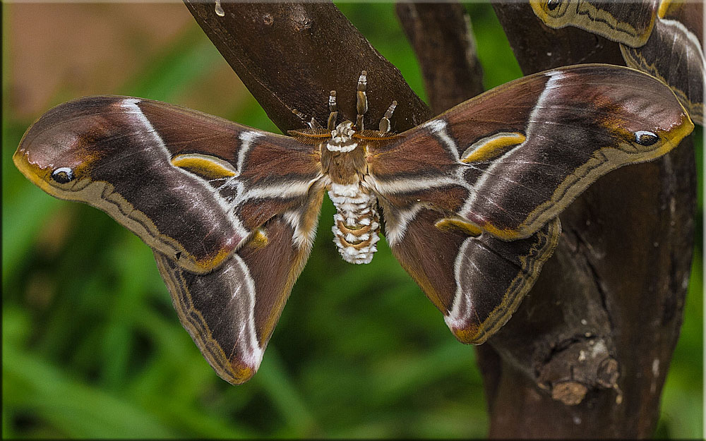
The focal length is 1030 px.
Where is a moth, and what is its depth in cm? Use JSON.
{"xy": [373, 183], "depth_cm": 20.4}
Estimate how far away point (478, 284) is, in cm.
20.6
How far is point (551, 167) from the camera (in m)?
0.189
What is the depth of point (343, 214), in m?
0.209
